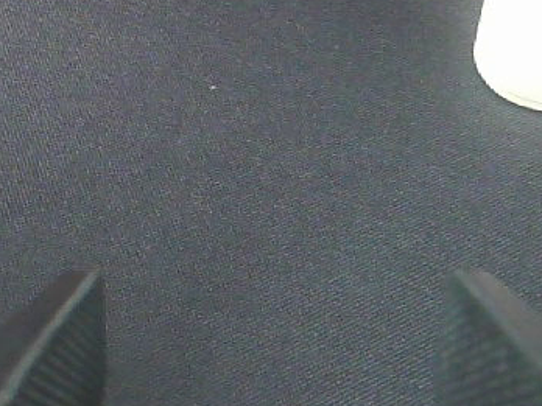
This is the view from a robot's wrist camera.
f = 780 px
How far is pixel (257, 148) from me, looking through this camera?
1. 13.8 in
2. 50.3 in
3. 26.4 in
1
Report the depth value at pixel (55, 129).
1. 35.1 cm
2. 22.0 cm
1
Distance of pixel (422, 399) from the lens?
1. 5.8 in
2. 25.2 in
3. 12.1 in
3
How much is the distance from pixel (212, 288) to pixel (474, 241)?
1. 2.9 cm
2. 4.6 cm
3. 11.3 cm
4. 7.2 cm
3
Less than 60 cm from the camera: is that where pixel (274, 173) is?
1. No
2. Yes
2
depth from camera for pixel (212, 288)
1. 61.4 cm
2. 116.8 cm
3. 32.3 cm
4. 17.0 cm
3
